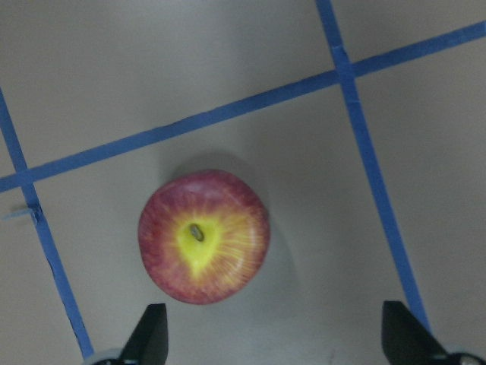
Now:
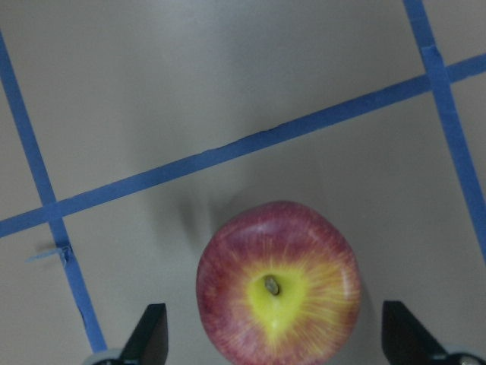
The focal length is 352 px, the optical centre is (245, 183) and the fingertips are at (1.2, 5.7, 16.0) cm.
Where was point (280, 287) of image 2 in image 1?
[203, 234]
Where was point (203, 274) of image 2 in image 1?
[142, 223]
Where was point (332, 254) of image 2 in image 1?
[241, 207]
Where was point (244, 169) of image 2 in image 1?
[188, 144]
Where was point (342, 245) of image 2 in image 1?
[251, 202]
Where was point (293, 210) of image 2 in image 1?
[215, 174]
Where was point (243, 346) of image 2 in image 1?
[173, 278]
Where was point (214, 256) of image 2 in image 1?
[151, 209]
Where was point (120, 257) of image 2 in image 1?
[83, 217]
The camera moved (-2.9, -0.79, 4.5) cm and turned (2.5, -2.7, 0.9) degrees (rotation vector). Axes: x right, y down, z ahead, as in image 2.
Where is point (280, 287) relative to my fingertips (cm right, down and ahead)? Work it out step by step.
Same point in image 1: (203, 234)
Lens distortion: small
Without the rotation = (203, 234) rotated by (-2.5, 2.7, -0.9) degrees = (220, 250)
Parallax in x = 220 - 280 = -60 px
Pixels from centre = 220 - 245 = -25 px
Depth = (focal length * move right - pixels from centre * move ahead) / parallax = (352 * (-2.9) - (-25) * 4.5) / (-60) = (-1020.8 - (-112.5)) / (-60) = -908.3 / (-60) = 15.1 cm
Right of the camera = (x - centre x) * depth / focal length = (280 - 245) * 15.1 / 352 = 1.5 cm
Down from the camera = (y - centre y) * depth / focal length = (287 - 183) * 15.1 / 352 = 4.5 cm
Offset = (right, down, depth) - fingertips = (1.5, 4.5, 15.1) - (1.2, 5.7, 16.0) = (0.3, -1.2, -0.9) cm
Would the fingertips close on that exact spot? maybe
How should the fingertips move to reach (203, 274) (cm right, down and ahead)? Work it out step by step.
Same point in image 1: (142, 223)
Lens distortion: small
Without the rotation = (142, 223) rotated by (-2.5, 2.7, -0.9) degrees = (160, 240)
Parallax in x = 160 - 203 = -43 px
Pixels from centre = 160 - 245 = -85 px
Depth = (focal length * move right - pixels from centre * move ahead) / parallax = (352 * (-2.9) - (-85) * 4.5) / (-43) = (-1020.8 - (-382.5)) / (-43) = -638.3 / (-43) = 14.8 cm
Right of the camera = (x - centre x) * depth / focal length = (203 - 245) * 14.8 / 352 = -1.8 cm
Down from the camera = (y - centre y) * depth / focal length = (274 - 183) * 14.8 / 352 = 3.8 cm
Offset = (right, down, depth) - fingertips = (-1.8, 3.8, 14.8) - (1.2, 5.7, 16.0) = (-3.0, -1.9, -1.2) cm
Would the fingertips close on that exact spot? no
